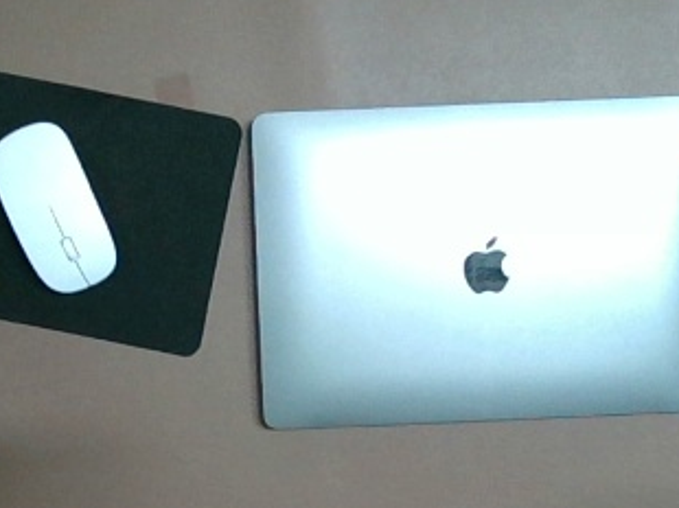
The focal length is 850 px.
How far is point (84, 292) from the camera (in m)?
0.576
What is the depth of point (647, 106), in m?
0.556
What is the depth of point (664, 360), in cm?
57.5
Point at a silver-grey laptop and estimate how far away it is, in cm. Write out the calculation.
Pixel: (496, 261)
Opposite edges: (479, 107), (491, 420)
Span in the image = sqrt((491 - 479)**2 + (420 - 107)**2) = 313 px
Actual span ~ 20.9 cm
Distance from the camera = focal length * actual span / span in the image = 850 * 20.9 / 313 = 56.8 cm
